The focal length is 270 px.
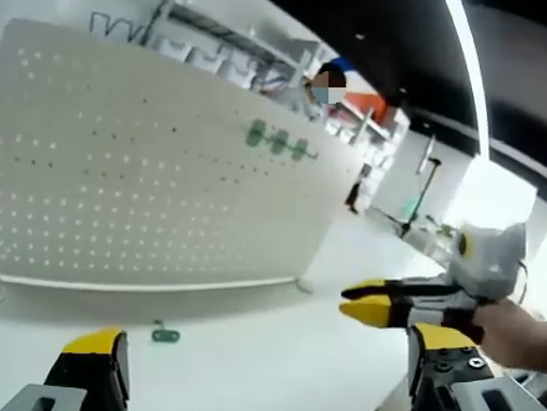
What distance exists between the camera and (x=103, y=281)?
0.36m

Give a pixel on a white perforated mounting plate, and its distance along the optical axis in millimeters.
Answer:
(149, 171), 331 millimeters

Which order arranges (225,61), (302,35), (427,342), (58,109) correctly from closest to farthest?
(427,342) → (58,109) → (225,61) → (302,35)

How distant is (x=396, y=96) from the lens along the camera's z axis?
405.8 cm

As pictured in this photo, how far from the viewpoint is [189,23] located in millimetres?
2042

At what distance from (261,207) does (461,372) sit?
0.44 meters

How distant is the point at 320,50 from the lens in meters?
2.61

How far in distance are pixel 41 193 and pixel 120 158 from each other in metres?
0.12

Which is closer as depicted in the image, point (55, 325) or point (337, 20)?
point (55, 325)

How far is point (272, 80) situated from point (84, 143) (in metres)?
3.18

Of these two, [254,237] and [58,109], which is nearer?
[58,109]

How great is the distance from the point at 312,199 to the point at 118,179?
1.275 feet

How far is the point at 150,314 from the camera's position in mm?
371

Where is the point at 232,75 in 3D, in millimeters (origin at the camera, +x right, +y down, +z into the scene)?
(-360, -1175, 2179)

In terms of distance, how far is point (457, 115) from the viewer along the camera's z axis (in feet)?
11.54

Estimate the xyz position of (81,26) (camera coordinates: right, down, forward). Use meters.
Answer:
(-1.769, -1.683, 1.554)

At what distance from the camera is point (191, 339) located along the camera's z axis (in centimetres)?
36.5

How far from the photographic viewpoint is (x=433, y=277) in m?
0.25
